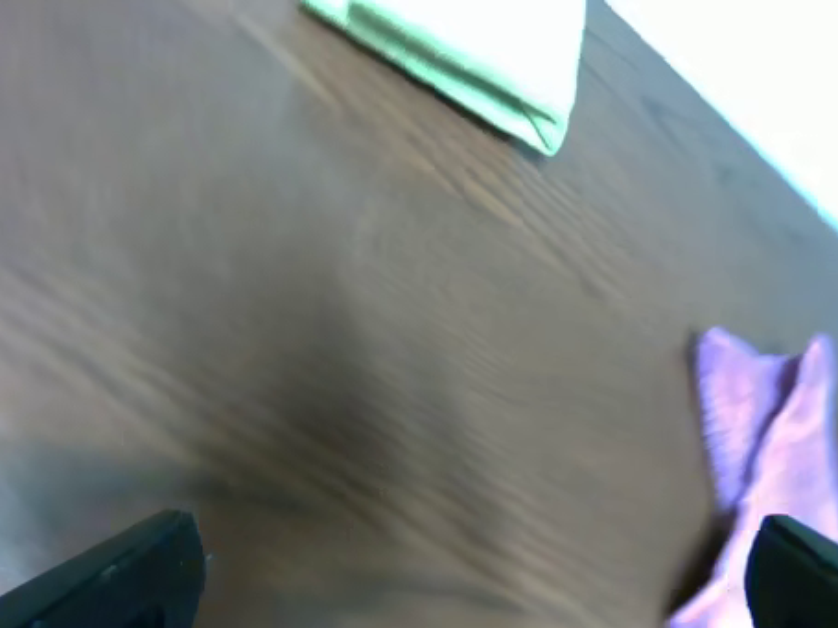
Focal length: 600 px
fingertips to the cloth @ (778, 461), forward component along the gripper's axis only? Tell me briefly. Answer: About 0.230 metres, forward only.
Gripper needs to go left or right to reach the cloth @ (778, 461)? Tell me briefly. Answer: Right for the cloth @ (778, 461).
